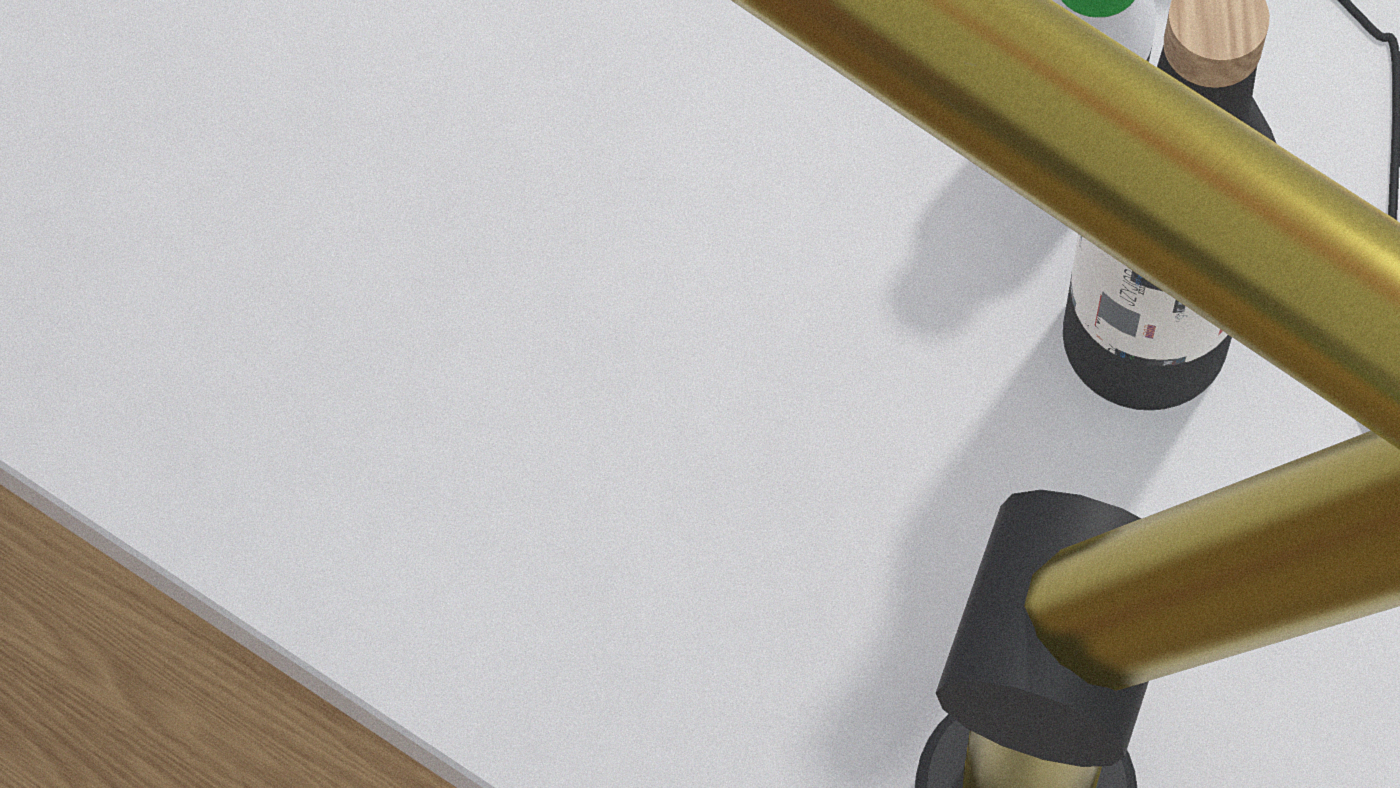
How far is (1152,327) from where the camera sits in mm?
1149

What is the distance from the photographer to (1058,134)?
2.624 feet

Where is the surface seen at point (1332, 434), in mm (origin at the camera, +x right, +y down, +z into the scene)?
(225, 14, 1209)

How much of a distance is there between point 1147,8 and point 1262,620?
0.36 meters

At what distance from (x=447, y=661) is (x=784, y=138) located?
0.24m

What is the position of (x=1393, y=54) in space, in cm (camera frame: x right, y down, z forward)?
(25.8, -12.6, 126.5)

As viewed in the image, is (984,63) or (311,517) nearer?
(984,63)

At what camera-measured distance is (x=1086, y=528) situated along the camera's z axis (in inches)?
37.86

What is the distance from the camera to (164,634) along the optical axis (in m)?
2.12

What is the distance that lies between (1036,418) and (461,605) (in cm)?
21.5

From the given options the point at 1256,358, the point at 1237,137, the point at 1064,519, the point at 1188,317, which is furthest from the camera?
the point at 1256,358

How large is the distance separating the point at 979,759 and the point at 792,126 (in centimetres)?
29.7

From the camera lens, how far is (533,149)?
126.2cm

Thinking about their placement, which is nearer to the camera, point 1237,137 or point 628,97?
point 1237,137

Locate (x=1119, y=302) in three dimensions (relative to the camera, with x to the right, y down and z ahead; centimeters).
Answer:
(14.1, -3.1, 114.3)

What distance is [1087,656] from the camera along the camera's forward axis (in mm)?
932

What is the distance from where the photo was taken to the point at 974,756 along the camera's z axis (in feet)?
3.51

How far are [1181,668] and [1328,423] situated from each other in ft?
1.03

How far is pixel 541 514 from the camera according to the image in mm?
1204

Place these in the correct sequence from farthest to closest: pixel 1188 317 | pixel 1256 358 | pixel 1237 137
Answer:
pixel 1256 358 → pixel 1188 317 → pixel 1237 137

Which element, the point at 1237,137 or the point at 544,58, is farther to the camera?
the point at 544,58

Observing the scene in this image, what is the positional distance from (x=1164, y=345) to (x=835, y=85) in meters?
0.18

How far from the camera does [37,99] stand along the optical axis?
127.6cm
